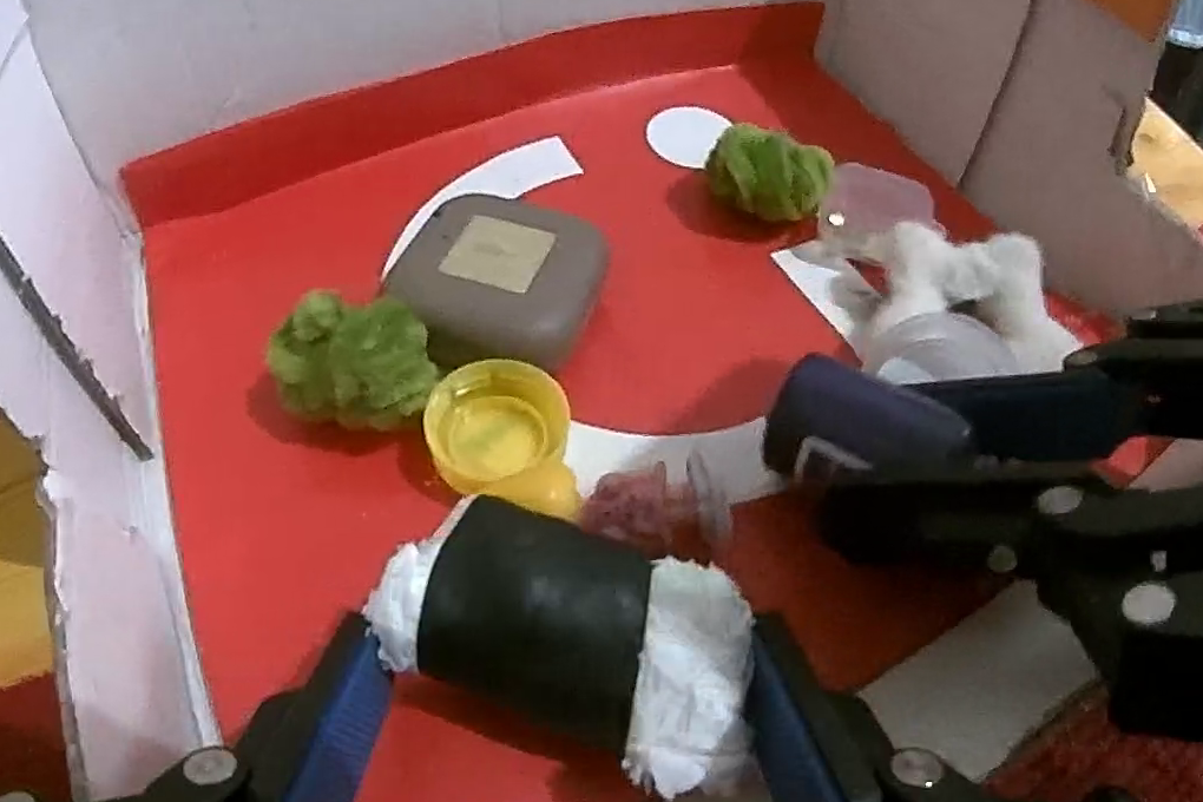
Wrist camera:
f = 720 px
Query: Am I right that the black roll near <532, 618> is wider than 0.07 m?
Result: Nope.
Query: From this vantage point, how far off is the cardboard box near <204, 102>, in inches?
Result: 6.8 in or so.
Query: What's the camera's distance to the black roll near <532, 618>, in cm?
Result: 10.4 cm.
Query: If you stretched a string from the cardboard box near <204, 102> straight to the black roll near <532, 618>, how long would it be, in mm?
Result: They're about 173 mm apart.
